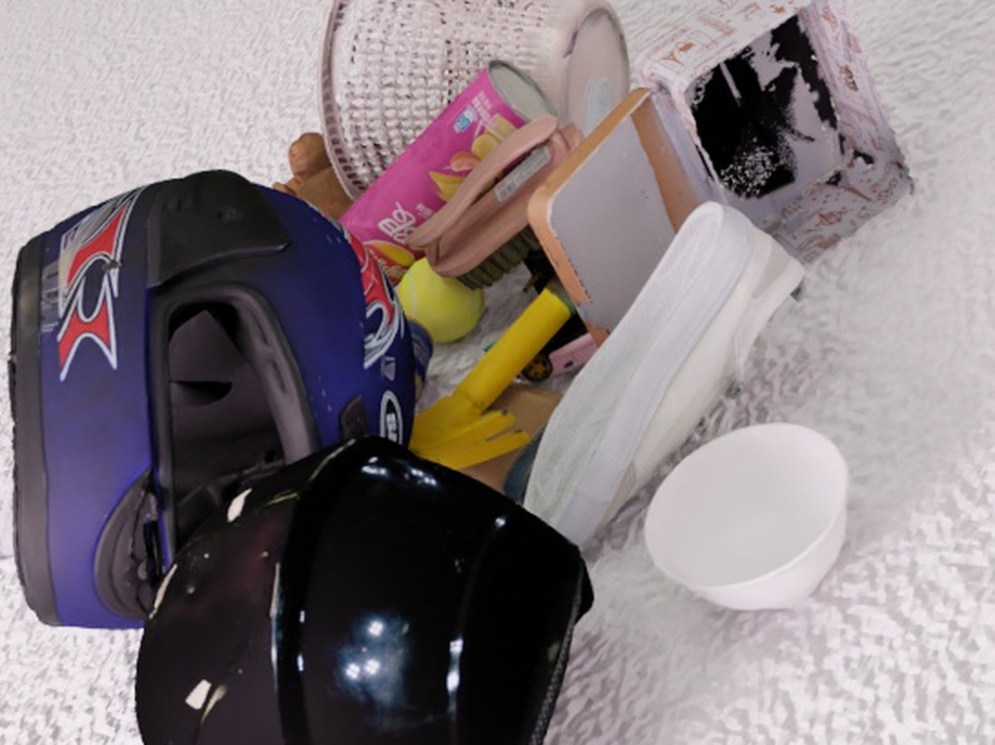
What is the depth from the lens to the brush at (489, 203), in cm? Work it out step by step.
Edge pixels: (576, 128), (440, 275)
Real size across the view ≈ 14.2 cm
Size in pixels = √((576 − 440)² + (275 − 128)²) = 200 px
Focal length ≈ 1670 px
Depth = focal length × real size ÷ size in pixels = 1670 × 14.2 ÷ 200 = 118.6 cm
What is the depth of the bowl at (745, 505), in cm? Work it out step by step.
Edge pixels: (644, 518), (847, 518)
Real size across the view ≈ 11.2 cm
Size in pixels = 847 − 644 = 203 px
Depth = focal length × real size ÷ size in pixels = 1670 × 11.2 ÷ 203 = 92.1 cm
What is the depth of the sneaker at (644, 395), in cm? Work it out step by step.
Edge pixels: (762, 230), (553, 528)
Real size across the view ≈ 22.6 cm
Size in pixels = √((762 − 553)² + (528 − 230)²) = 364 px
Depth = focal length × real size ÷ size in pixels = 1670 × 22.6 ÷ 364 = 103.7 cm
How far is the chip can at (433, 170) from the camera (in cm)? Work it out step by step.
Edge pixels: (528, 78), (367, 251)
Real size across the view ≈ 17.7 cm
Size in pixels = √((528 − 367)² + (251 − 78)²) = 236 px
Depth = focal length × real size ÷ size in pixels = 1670 × 17.7 ÷ 236 = 125.2 cm
